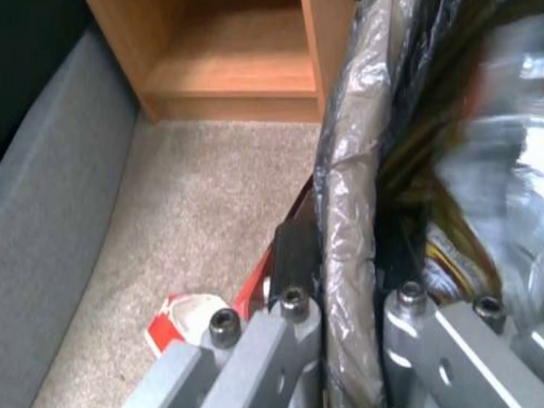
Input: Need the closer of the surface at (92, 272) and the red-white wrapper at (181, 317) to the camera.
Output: The red-white wrapper at (181, 317).
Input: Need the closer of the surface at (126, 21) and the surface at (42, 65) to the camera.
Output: The surface at (42, 65).
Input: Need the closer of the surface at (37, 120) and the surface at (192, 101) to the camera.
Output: The surface at (37, 120).
